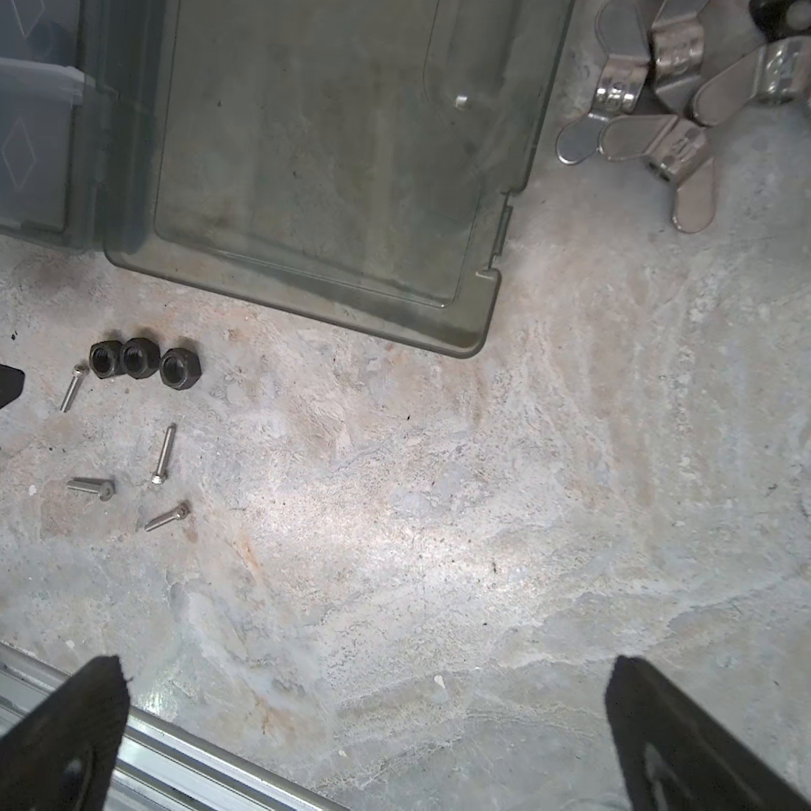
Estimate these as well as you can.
[request] Assuming the camera doesn't move, which way should the black hex nut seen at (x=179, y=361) be pushed sideways so it sits in the horizontal centre of the image?
[reply] Right
[request] Seen from the wrist camera, is moving the lid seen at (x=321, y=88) toward the black hex nut a move to the right or to the left?
[reply] Left
[request] Up or down in the image: which way must the thin screw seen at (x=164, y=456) move to reach the lid?
[reply] Up
[request] Direction check: does moving the lid to the thin screw mean going left or right in the image?
[reply] Left
[request] To reach the black hex nut in this image, which way should the lid go vertically?
[reply] Down
